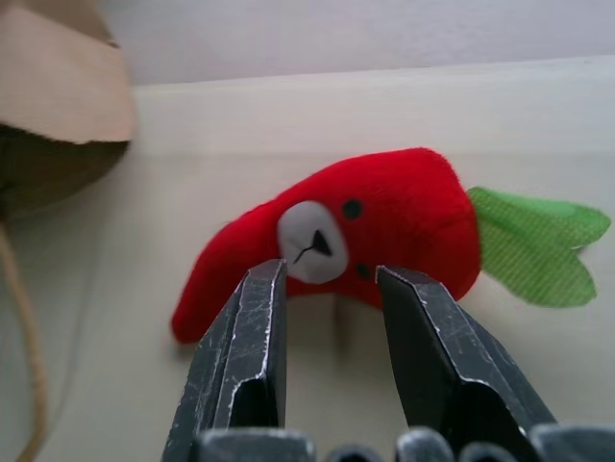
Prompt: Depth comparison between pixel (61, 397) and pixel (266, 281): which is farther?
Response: pixel (61, 397)

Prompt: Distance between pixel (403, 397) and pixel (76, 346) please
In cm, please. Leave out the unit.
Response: 12.0

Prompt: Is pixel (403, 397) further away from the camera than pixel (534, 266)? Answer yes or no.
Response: No

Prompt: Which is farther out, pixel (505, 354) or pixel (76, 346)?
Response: pixel (76, 346)

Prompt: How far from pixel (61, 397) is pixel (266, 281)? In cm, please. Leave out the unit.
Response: 10.1

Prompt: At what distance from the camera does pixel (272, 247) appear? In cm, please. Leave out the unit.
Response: 12.3

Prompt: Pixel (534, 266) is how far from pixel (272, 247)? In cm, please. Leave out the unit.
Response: 7.7

